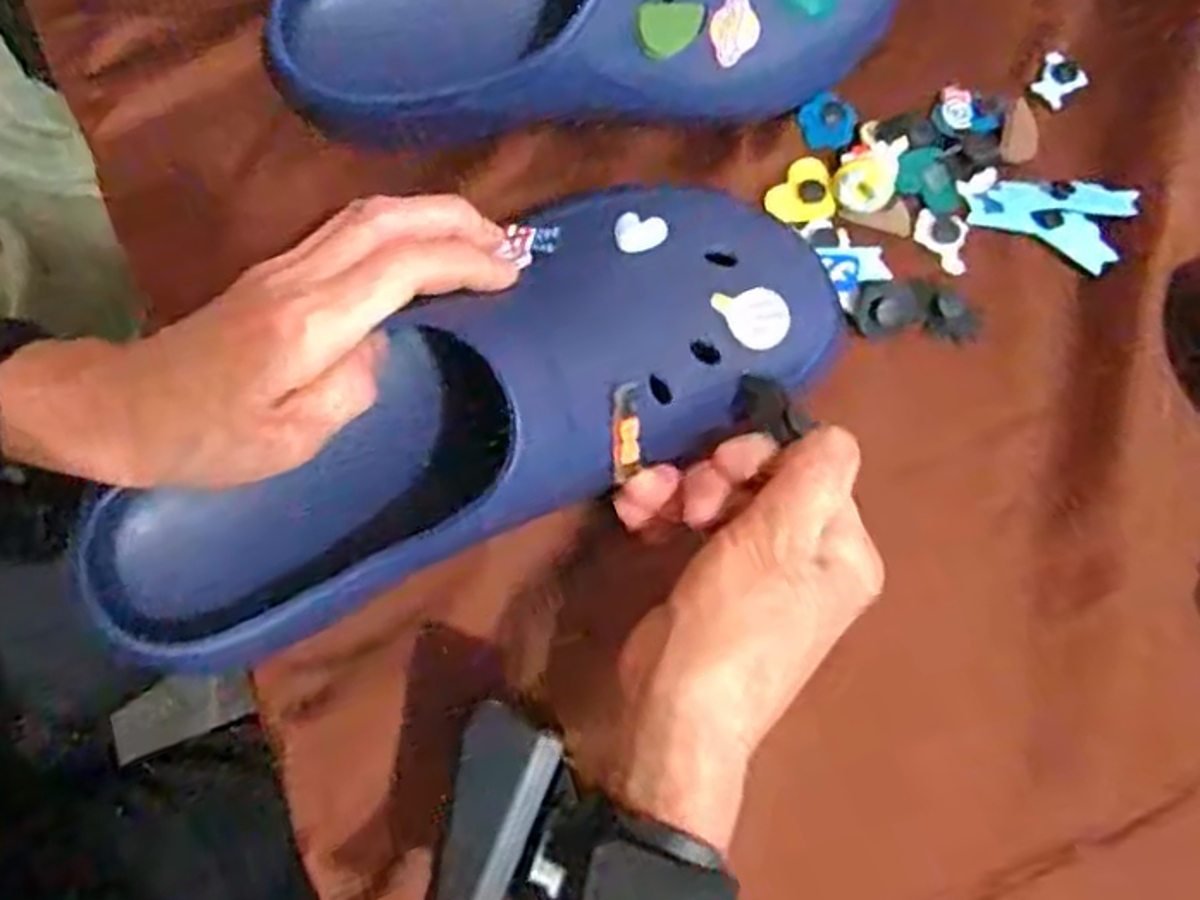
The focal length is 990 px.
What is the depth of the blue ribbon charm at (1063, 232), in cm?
43.0
